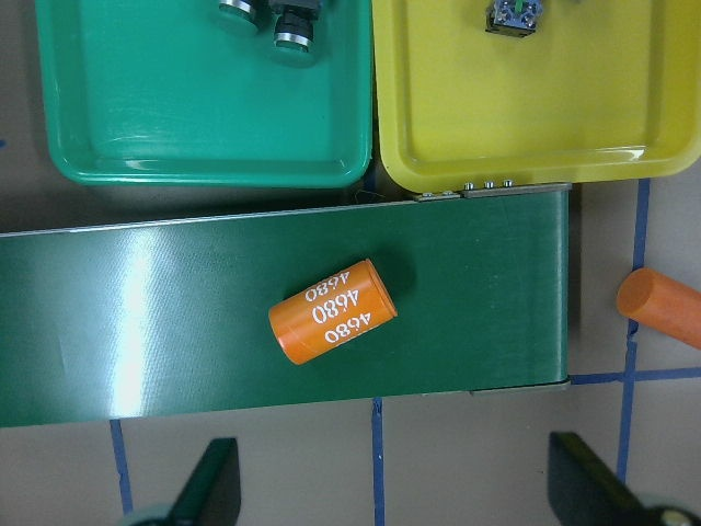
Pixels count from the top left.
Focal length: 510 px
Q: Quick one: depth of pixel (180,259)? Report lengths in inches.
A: 14.7 inches.
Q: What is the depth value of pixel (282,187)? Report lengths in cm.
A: 43.2 centimetres.
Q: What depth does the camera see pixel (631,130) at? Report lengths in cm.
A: 42.5 centimetres.
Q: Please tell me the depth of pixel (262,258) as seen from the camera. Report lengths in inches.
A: 14.8 inches.
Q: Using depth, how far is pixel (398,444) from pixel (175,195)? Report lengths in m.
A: 0.306 metres.
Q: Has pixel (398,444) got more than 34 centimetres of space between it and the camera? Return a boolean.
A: True
